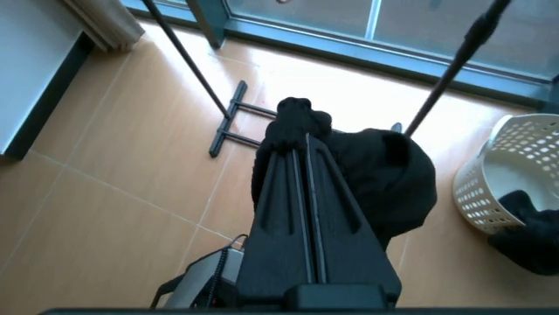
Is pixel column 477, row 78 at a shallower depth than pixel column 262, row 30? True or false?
true
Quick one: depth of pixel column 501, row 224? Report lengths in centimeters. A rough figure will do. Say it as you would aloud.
eighty-four centimetres
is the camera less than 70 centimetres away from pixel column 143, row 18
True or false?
false
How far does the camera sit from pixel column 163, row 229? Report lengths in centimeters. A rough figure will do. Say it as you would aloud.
one hundred twenty-five centimetres
